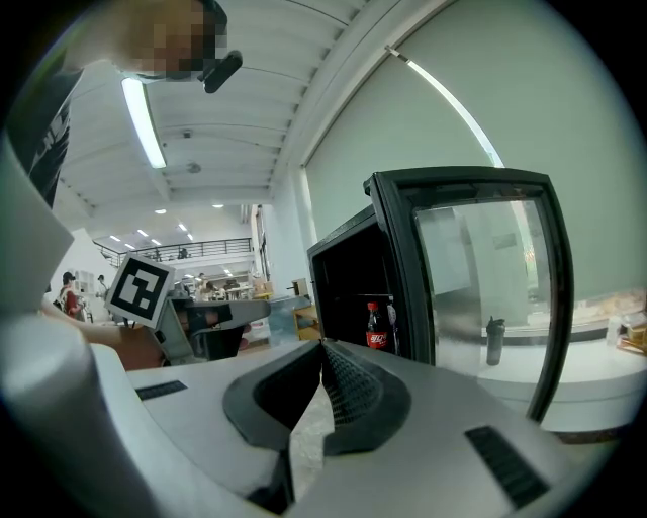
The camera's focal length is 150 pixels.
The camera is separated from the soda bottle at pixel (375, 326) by 0.4 m.
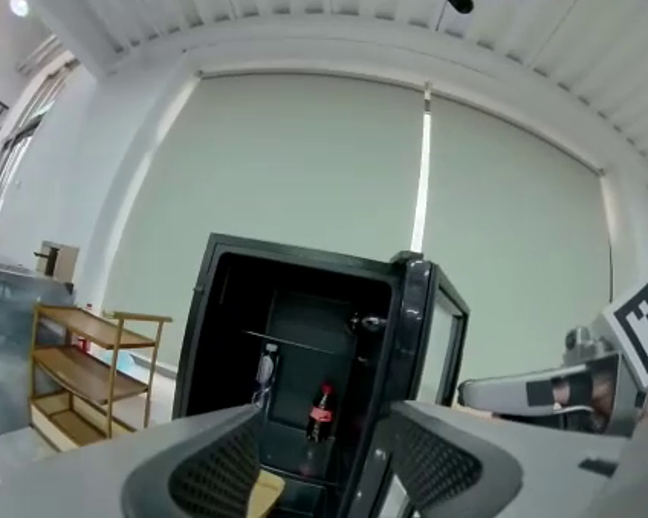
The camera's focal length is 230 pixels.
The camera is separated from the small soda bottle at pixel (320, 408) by 0.5 m.
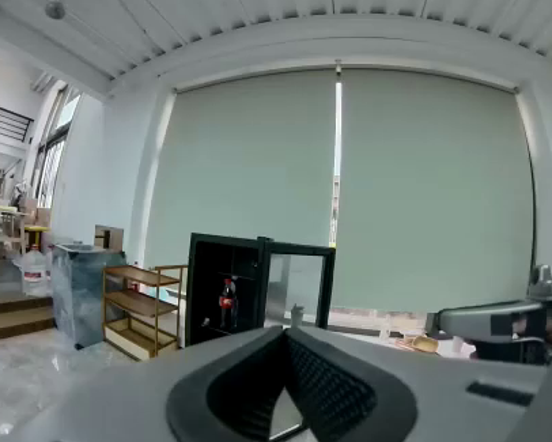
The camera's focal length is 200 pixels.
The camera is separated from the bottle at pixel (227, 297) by 0.9 m.
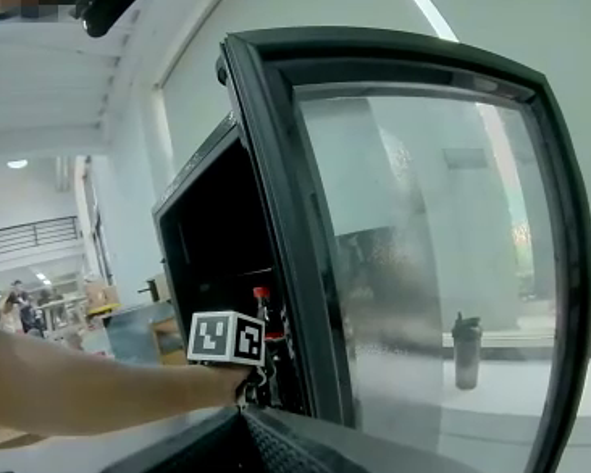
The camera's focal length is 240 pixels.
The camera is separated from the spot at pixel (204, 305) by 0.4 m.
